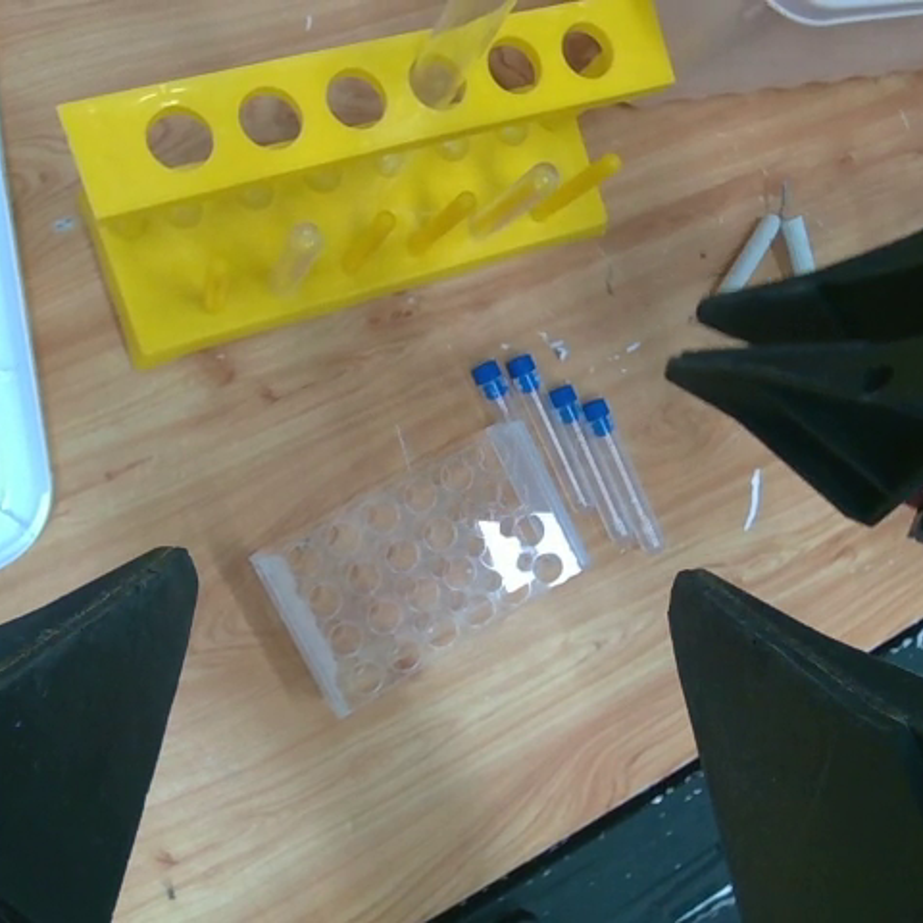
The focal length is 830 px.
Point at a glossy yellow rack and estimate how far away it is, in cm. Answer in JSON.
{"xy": [262, 229], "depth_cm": 35.9}
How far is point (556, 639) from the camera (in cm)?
41.2
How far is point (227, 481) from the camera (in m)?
0.367
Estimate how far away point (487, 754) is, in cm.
40.1
